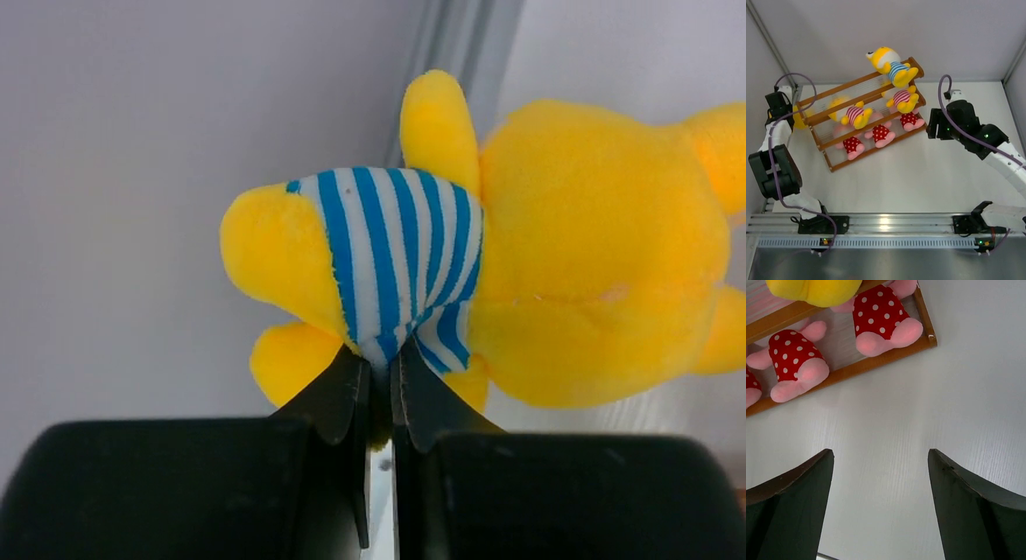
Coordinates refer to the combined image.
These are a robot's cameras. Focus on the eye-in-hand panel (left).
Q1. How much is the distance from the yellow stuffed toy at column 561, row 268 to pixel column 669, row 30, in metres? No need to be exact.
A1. 0.20

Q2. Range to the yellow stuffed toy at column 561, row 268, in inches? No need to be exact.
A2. 5

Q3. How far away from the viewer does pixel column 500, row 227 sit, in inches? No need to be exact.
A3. 5

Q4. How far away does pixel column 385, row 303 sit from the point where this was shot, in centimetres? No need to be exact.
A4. 12

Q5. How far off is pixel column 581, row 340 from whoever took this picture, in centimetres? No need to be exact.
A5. 14

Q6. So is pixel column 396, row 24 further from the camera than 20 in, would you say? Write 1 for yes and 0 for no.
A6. 0

